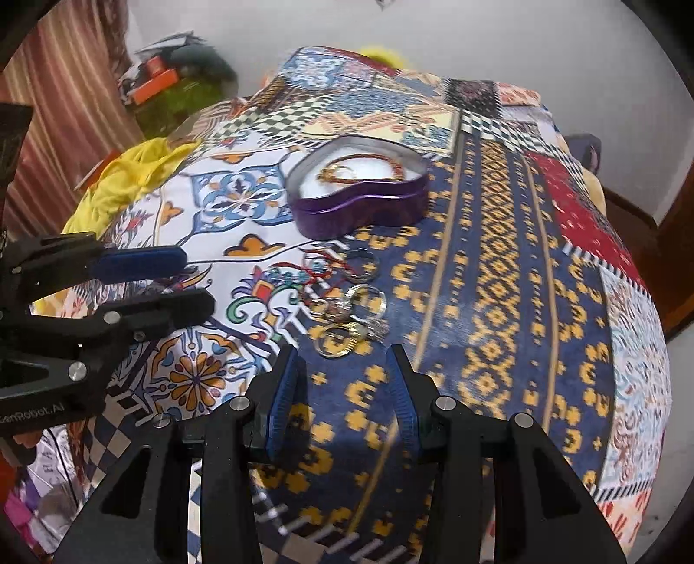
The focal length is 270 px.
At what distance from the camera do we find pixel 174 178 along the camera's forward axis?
0.685ft

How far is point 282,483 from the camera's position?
88 mm

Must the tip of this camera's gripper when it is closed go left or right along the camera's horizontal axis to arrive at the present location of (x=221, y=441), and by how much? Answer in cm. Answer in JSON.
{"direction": "left", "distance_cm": 3.3}

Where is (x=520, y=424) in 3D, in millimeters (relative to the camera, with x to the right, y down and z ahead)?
(56, 42, 60)

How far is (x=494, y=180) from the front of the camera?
0.19 m

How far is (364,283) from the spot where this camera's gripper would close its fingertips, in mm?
47

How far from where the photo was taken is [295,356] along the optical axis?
0.371 ft

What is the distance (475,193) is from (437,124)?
0.13 m

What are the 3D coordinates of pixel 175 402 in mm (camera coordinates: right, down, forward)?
(-85, 60, 112)

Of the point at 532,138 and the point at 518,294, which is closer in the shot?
the point at 518,294

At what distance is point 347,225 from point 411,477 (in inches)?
5.93

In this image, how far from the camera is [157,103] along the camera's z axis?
1007 millimetres

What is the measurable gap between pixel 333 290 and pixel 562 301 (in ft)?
0.46

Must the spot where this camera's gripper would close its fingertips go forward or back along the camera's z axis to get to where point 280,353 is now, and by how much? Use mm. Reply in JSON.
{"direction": "back", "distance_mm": 19}

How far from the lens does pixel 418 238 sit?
164 mm

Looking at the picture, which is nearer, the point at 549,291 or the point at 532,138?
the point at 549,291

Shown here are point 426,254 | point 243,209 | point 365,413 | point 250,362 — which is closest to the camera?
point 365,413

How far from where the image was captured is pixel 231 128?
0.41m

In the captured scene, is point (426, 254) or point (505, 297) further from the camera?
point (426, 254)

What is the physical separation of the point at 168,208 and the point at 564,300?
298 millimetres

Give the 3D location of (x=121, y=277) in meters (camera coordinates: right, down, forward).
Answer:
(-0.117, -0.005, 0.110)

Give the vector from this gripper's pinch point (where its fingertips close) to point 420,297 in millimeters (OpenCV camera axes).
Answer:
(43, -31, 10)

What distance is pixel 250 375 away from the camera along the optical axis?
12.5 cm

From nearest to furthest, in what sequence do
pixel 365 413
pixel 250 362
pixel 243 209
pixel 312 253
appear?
pixel 365 413
pixel 250 362
pixel 312 253
pixel 243 209

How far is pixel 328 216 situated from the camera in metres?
0.17

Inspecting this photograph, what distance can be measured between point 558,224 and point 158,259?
273 millimetres

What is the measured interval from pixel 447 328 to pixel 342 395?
6.1 cm
